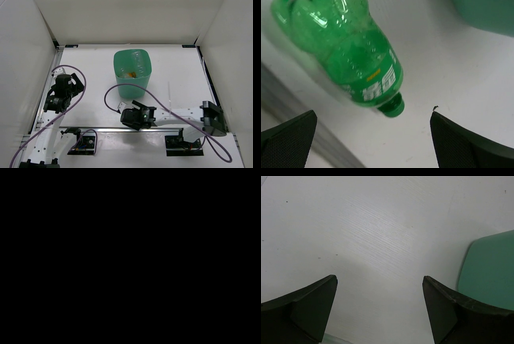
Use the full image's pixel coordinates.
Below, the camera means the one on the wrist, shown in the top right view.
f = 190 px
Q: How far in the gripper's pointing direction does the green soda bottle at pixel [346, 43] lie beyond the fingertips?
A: About 1.1 in along the axis.
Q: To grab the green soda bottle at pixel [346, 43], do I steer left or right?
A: From what I can see, left.
